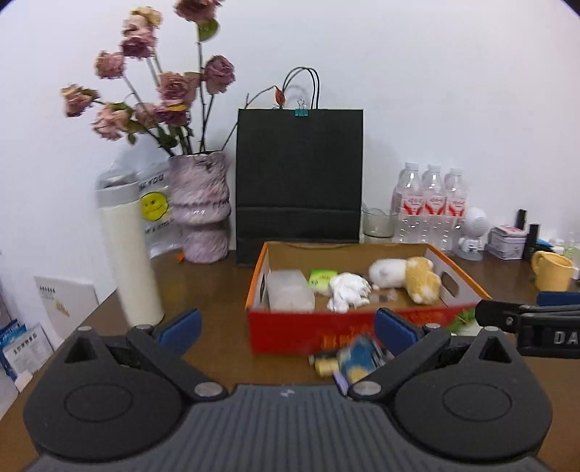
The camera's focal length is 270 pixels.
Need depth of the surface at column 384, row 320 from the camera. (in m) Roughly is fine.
Approx. 0.13 m.

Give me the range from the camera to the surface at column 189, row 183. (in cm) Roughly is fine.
Approx. 51 cm.

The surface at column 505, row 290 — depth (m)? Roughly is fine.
Approx. 0.44 m.

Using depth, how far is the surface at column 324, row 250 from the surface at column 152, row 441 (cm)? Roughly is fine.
Approx. 48 cm.

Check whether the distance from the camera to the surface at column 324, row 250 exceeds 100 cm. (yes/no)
No.

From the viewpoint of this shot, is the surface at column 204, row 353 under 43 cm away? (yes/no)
Yes.

